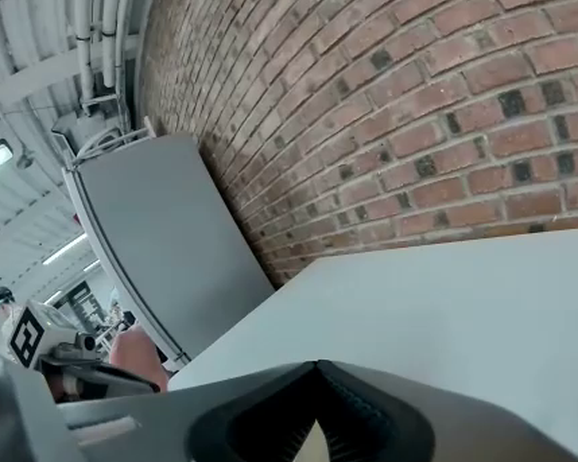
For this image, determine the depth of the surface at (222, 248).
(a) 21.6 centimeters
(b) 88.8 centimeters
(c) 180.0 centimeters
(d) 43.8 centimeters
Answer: b
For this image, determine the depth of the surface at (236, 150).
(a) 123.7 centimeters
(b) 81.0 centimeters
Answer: b
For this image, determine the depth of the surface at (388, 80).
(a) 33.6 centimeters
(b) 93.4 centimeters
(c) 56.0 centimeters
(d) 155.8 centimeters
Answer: a
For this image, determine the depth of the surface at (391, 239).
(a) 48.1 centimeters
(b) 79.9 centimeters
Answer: a
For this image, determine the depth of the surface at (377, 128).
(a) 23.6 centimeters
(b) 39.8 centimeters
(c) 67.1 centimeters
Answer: b
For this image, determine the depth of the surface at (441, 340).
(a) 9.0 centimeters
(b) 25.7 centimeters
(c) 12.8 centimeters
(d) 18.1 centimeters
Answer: d
